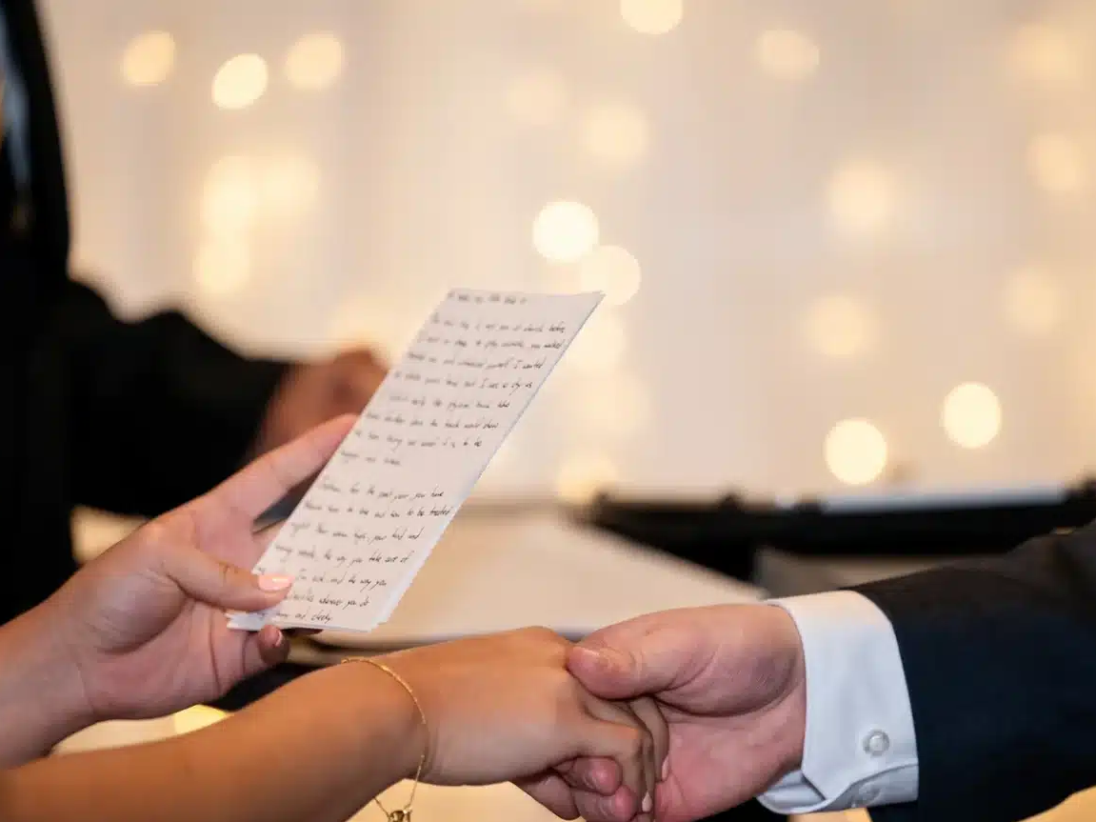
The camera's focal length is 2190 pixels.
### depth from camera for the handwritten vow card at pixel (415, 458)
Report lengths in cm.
85.0 centimeters.

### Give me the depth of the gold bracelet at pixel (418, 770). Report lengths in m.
0.828 meters.

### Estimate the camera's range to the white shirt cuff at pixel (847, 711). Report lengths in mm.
917 millimeters.

